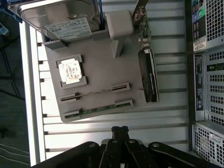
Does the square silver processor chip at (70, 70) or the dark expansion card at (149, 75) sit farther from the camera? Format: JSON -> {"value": "square silver processor chip"}
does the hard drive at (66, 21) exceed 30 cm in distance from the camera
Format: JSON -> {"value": false}
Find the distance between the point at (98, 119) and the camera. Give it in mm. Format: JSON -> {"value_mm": 307}
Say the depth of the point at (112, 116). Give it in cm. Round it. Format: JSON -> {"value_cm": 31}
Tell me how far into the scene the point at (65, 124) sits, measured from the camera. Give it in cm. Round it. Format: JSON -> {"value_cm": 31}
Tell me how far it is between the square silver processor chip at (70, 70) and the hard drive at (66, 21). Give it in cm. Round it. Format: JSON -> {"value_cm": 11}
